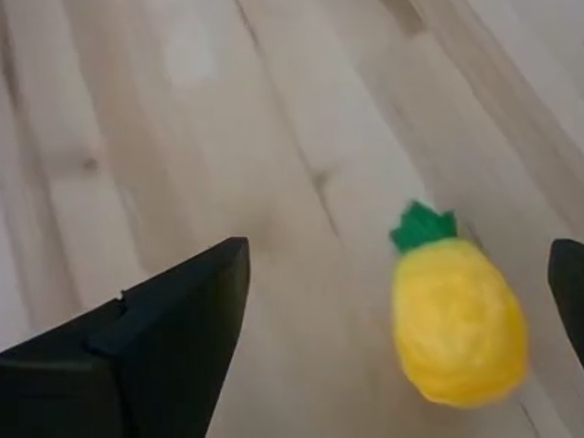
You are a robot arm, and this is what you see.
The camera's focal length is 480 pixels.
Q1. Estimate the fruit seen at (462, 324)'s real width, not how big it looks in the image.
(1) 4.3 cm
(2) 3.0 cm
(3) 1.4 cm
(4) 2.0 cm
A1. (1)

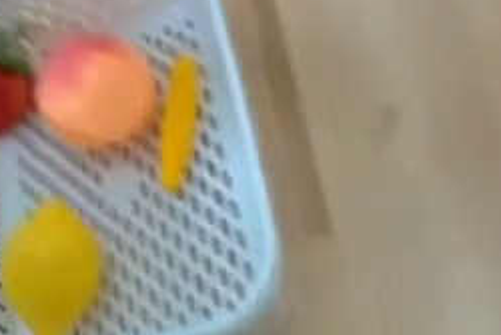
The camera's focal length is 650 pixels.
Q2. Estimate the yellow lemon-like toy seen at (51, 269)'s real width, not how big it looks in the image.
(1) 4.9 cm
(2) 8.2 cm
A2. (1)

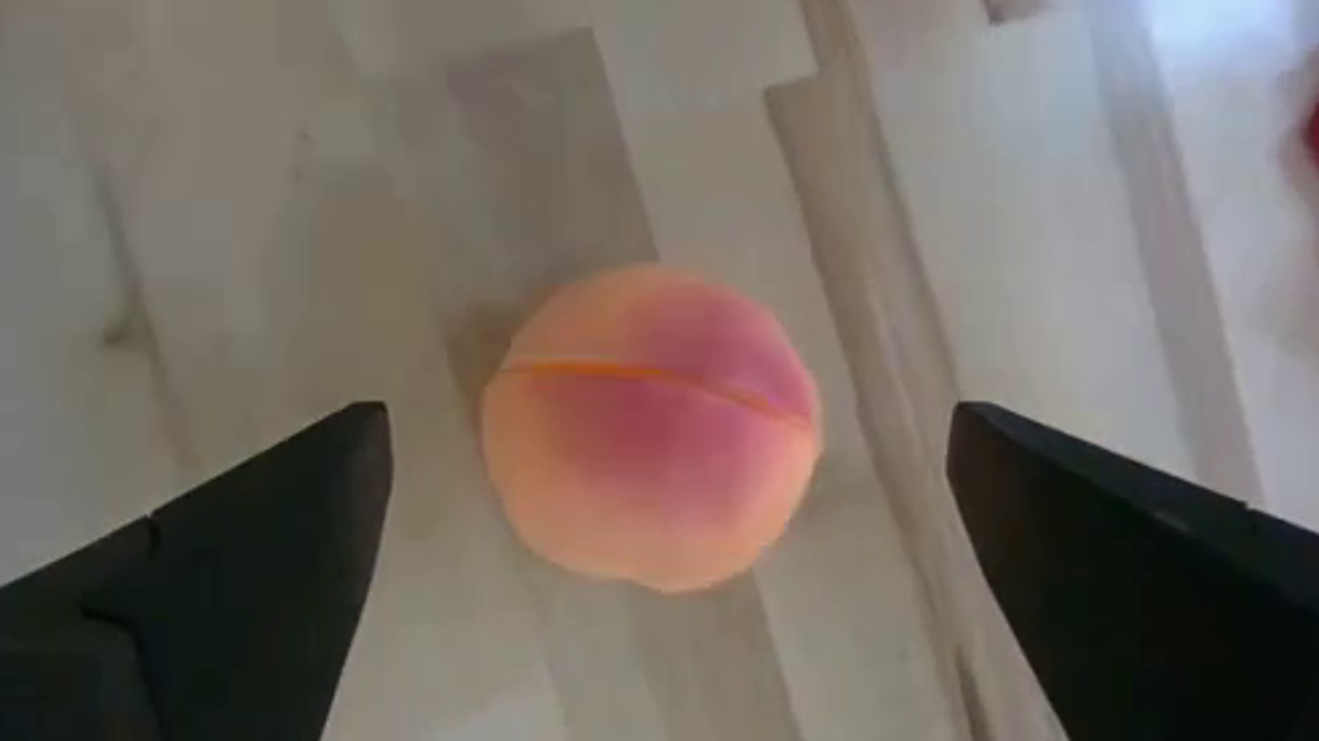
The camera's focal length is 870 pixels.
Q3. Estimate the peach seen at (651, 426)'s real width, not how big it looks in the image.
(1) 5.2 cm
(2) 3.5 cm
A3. (1)

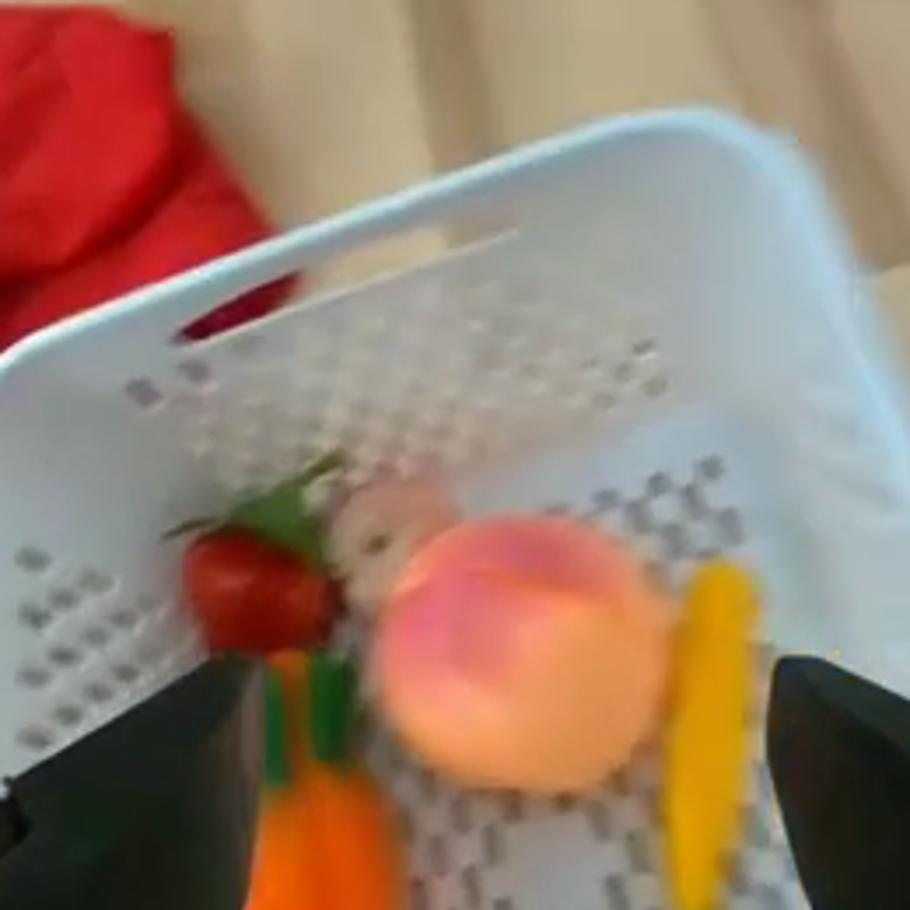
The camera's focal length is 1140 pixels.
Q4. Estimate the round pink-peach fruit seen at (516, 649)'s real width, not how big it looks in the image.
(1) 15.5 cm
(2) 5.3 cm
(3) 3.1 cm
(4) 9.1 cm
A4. (2)

